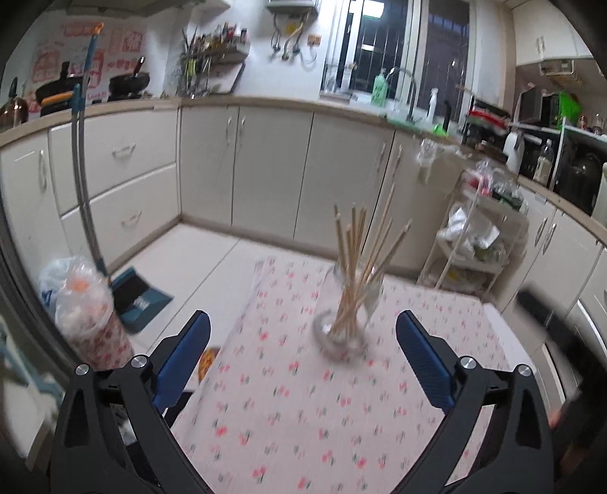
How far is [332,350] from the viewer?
1.041ft

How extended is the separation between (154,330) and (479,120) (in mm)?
1933

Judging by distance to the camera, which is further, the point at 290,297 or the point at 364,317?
the point at 290,297

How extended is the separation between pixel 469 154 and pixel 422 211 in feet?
1.241

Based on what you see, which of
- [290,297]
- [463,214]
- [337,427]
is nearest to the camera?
[337,427]

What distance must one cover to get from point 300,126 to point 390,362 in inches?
39.33

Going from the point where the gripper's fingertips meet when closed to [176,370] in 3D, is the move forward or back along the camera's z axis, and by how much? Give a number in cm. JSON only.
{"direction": "back", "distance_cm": 5.8}

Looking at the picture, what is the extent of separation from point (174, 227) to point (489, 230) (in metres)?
1.697

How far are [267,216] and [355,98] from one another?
101.5 centimetres

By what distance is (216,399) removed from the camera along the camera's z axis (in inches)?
8.63

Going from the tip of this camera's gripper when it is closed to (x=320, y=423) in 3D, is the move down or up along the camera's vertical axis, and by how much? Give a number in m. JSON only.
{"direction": "down", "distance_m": 0.171}

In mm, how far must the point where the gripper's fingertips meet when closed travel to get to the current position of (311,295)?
285

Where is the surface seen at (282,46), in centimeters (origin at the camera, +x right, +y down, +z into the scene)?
(-13.2, -138.4, 116.3)

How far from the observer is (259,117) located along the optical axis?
982mm

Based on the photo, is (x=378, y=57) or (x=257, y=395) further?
(x=378, y=57)

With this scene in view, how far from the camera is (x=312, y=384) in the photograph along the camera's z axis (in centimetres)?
26.5

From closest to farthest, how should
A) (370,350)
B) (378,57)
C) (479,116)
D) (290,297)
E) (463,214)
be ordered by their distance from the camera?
(370,350), (290,297), (463,214), (479,116), (378,57)

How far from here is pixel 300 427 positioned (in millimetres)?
209

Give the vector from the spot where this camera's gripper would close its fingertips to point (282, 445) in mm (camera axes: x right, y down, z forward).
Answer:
(-21, 181, 54)

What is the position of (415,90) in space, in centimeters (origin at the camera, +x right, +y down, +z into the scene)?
(76.5, -105.4, 117.3)

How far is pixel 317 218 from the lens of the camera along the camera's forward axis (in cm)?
119.0

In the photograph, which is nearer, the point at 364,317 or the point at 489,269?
the point at 364,317

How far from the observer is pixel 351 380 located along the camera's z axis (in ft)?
0.902

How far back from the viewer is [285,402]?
0.236 m

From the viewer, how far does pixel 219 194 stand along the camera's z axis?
1240mm

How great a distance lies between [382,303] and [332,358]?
0.169m

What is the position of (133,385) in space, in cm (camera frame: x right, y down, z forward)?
(-5.5, 4.5, 5.1)
